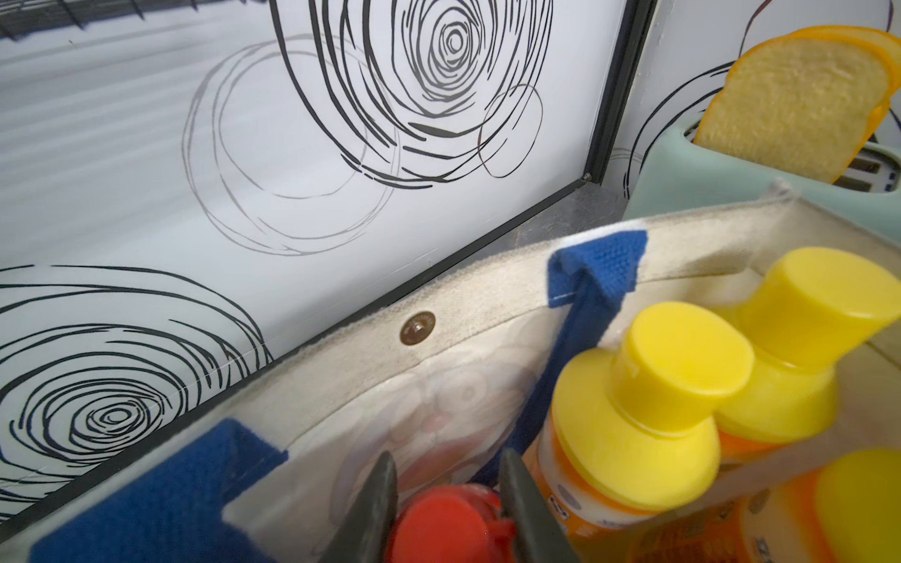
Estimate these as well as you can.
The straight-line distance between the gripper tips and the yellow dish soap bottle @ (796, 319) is 11.3 centimeters.
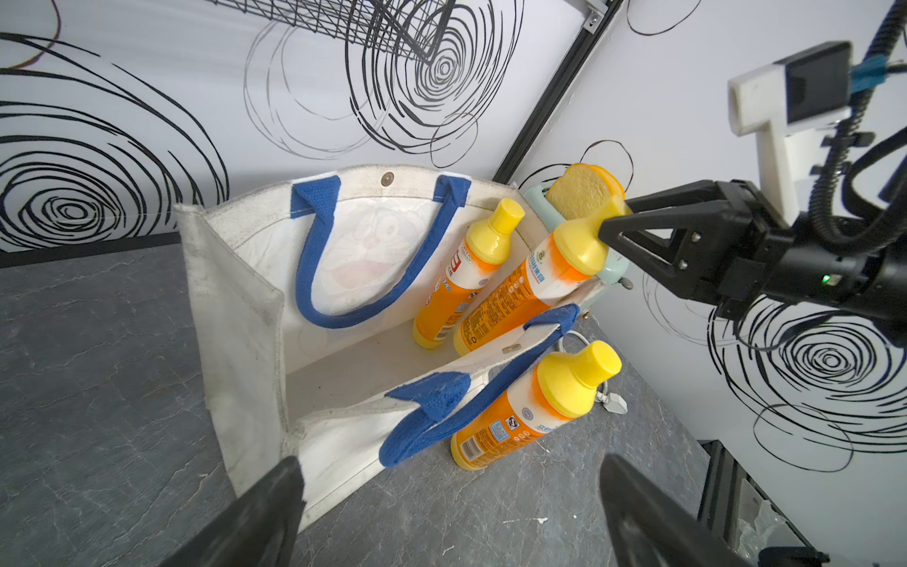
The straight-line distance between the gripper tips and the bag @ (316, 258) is 21.1 centimeters.
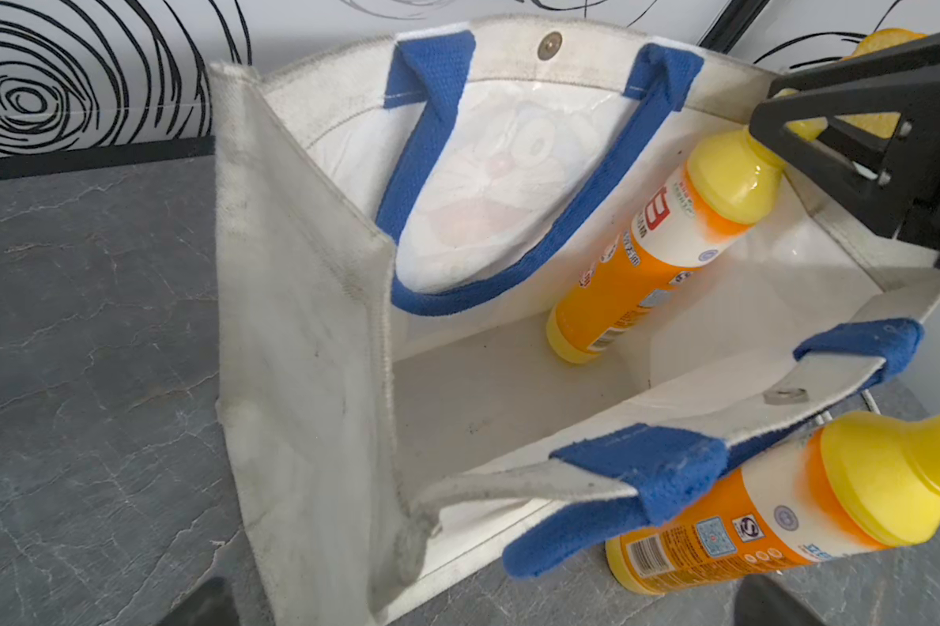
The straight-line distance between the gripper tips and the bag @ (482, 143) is 21.4 centimeters.
